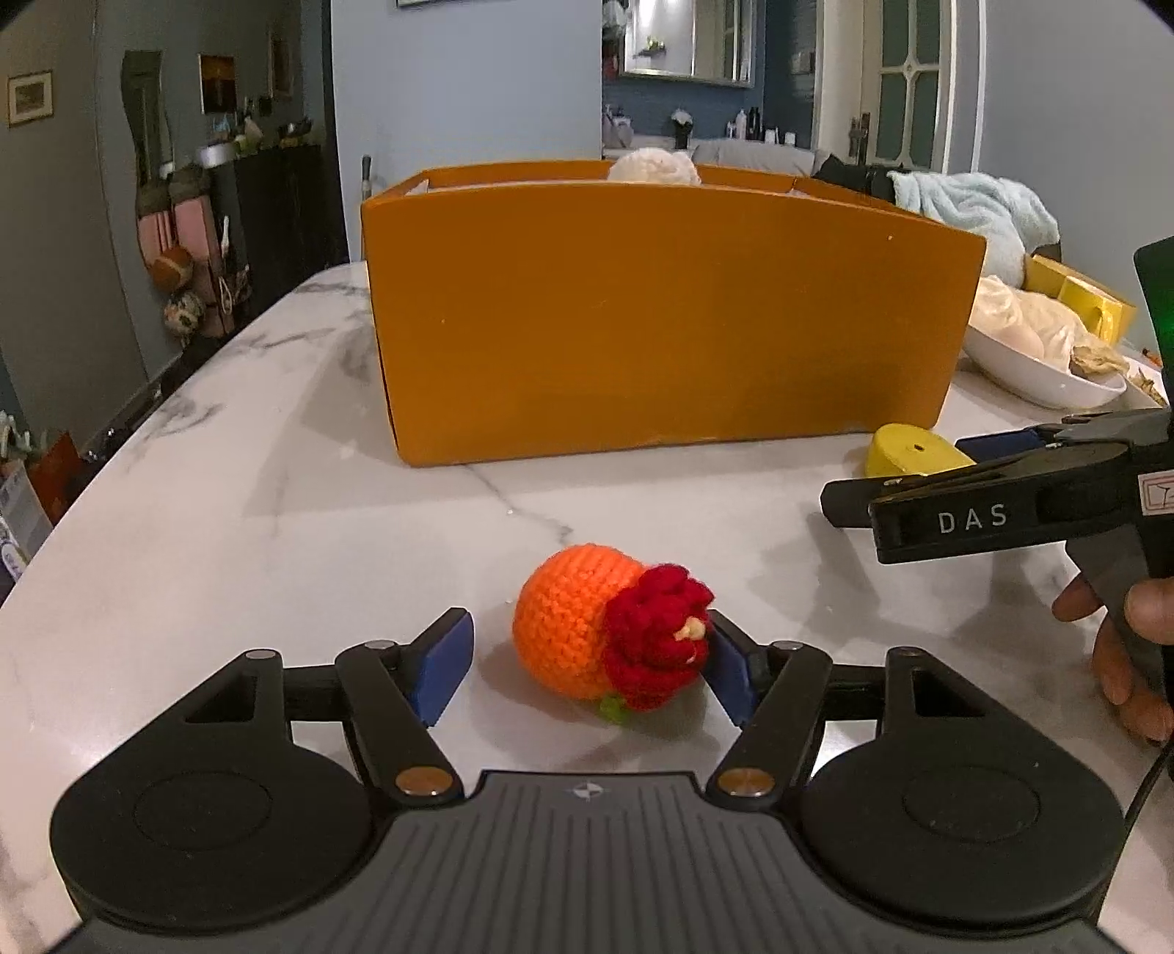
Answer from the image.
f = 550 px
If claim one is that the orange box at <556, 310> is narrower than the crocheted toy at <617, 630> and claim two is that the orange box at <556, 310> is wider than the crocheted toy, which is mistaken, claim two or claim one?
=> Claim one.
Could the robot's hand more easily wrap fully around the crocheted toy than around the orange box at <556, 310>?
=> Yes.
